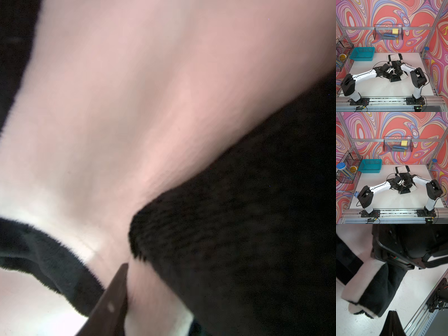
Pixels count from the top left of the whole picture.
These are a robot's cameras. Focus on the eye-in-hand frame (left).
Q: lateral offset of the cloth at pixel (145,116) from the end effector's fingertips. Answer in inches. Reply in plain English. To be in line with the cloth at pixel (145,116), the fingertips should slide 0.5 in to the left.
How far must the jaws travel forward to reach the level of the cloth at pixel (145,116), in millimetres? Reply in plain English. To be level with the cloth at pixel (145,116), the gripper must still advance 13 mm.
